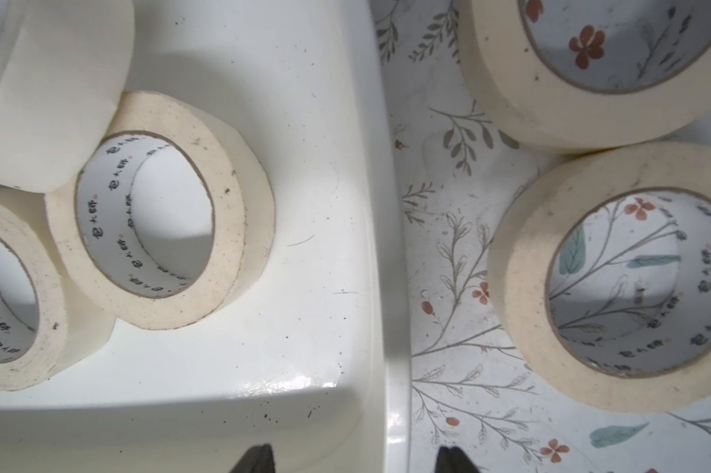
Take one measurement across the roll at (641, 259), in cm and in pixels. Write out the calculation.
Physical size ≈ 11.5 cm
Edge pixels: (604, 153), (692, 402)
Size in pixels = √((692 − 604)² + (402 − 153)²) = 264 px
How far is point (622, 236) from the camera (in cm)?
18.1
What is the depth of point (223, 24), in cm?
18.7
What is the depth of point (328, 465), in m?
0.199
